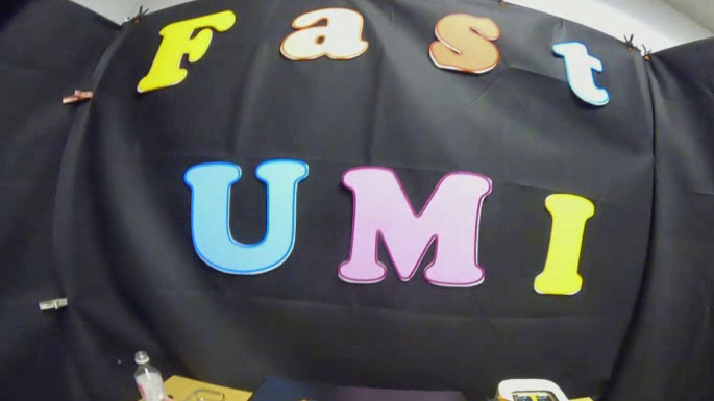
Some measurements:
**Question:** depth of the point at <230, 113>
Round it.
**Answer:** about 84 cm

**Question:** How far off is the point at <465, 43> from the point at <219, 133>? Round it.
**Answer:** about 71 cm

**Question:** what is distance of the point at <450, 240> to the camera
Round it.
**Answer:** about 79 cm

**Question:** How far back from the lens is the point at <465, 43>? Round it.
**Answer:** about 84 cm

